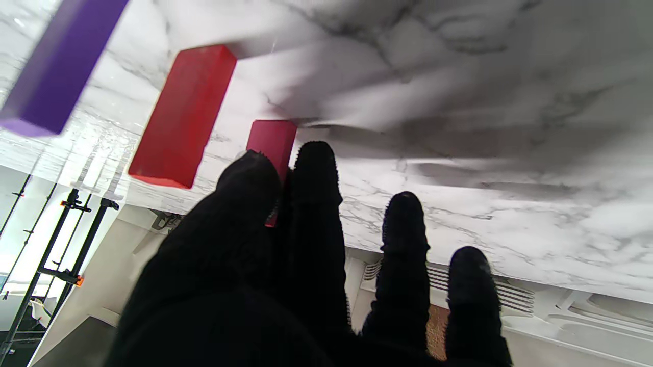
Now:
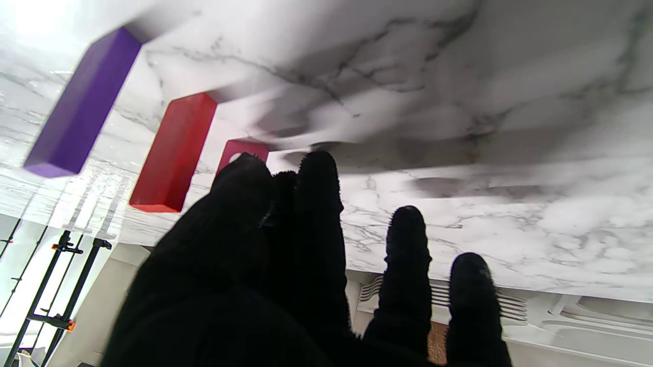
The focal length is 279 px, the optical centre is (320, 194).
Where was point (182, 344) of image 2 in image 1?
on the gripper
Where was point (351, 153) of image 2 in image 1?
[387, 129]
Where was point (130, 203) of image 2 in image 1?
[131, 173]
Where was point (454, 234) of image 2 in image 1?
[479, 225]
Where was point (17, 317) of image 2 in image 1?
[29, 268]
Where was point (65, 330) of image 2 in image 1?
[74, 285]
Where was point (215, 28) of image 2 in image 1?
out of view
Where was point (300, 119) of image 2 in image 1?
[334, 84]
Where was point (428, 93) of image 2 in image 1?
[509, 57]
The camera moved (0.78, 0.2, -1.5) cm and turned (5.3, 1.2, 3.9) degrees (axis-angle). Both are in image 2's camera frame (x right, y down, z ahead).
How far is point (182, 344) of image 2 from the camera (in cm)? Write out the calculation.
Match in image 1: it moves with the camera, so can't triangulate
Estimated depth ≈ 4.9 cm
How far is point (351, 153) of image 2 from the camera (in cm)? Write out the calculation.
Match in image 1: (387, 129)
Lens distortion: small
Without the rotation = (387, 129) rotated by (-5.3, -1.2, -3.9) degrees = (376, 152)
Disparity in x = 376 − 351 = 25 px
Pixels from centre = 376 − 320 = 56 px
Depth = (focal length × move right − pixels from centre × move ahead) / disparity = (279 × 0.78 − 56 × (-1.5)) / 25 = (217.62 − (-84)) / 25 = 301.62 / 25 = 12.1 cm
